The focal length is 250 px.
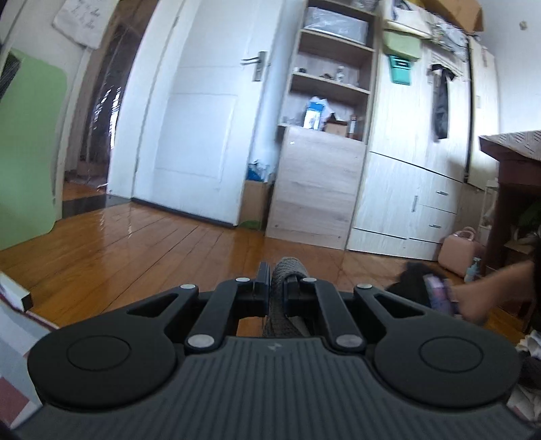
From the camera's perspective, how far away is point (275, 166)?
1.426 m

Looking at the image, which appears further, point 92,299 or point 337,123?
point 337,123

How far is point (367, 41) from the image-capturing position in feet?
3.872

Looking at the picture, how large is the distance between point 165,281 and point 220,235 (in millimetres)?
550

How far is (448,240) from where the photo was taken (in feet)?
4.170

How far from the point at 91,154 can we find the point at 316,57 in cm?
207.6

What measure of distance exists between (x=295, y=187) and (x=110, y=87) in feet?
6.459

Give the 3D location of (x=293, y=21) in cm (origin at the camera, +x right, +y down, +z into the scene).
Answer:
(12.4, -126.7, 122.8)

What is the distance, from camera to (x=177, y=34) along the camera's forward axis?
51.42 inches

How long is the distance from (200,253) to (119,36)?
2.357m

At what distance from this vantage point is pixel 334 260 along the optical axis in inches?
44.39

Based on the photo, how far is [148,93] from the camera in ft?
4.647

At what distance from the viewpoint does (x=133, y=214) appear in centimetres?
122.2

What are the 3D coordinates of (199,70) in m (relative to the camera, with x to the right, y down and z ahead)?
(-0.469, -0.938, 1.316)

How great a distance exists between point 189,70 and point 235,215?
990mm

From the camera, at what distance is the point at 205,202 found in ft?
4.646

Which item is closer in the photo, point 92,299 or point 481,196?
point 92,299

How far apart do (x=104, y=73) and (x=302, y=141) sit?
2.053 meters

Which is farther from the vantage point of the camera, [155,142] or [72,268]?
[155,142]

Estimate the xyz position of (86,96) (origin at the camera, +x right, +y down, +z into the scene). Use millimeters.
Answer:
(-1766, -1162, 1630)

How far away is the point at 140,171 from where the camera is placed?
148.5 centimetres
